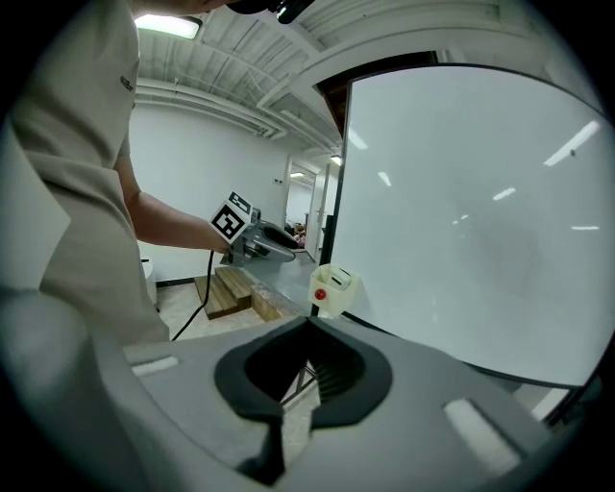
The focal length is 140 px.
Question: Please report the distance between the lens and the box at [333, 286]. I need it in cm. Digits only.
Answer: 37.0

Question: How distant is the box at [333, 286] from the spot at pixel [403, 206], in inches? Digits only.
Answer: 11.2

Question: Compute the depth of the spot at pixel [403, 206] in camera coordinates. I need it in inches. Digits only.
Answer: 13.3

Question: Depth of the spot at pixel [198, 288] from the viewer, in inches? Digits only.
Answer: 64.1

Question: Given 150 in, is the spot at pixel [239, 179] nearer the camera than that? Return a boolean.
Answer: True

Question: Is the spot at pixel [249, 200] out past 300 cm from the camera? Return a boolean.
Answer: False

